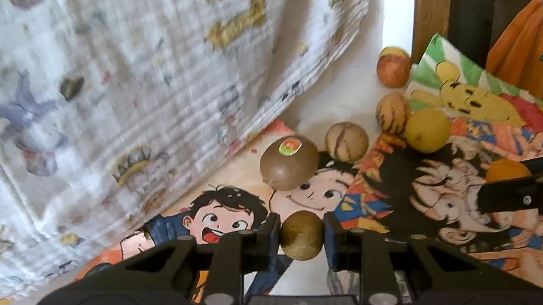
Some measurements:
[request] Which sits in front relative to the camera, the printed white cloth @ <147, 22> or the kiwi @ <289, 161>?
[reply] The printed white cloth
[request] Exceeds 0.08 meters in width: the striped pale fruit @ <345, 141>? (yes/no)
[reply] No
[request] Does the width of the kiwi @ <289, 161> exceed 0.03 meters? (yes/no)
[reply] Yes
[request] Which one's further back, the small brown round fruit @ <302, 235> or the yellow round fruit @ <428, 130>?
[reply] The yellow round fruit
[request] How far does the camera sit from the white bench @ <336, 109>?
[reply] Roughly 0.426 meters
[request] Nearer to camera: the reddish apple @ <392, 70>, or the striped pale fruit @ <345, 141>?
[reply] The striped pale fruit
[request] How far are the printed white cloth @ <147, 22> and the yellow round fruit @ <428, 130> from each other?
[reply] Roughly 0.302 meters
